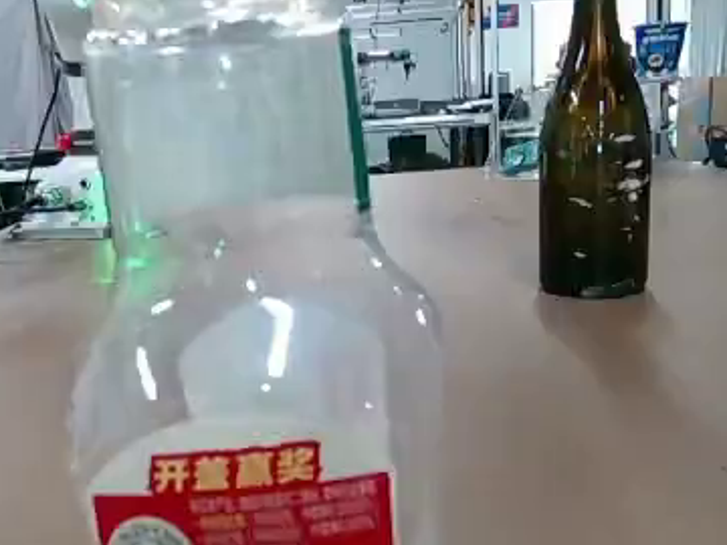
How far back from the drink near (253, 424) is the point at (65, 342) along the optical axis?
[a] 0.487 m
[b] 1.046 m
[a]
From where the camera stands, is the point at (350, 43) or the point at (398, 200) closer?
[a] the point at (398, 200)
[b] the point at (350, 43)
[b]
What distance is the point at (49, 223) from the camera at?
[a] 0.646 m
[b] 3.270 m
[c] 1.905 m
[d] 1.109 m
[d]
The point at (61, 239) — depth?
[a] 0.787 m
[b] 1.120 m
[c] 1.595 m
[b]
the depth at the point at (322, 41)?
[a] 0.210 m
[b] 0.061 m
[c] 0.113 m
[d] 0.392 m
[c]
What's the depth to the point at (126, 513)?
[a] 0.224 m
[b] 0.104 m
[b]
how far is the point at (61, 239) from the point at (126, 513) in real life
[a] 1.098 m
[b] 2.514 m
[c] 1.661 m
[a]
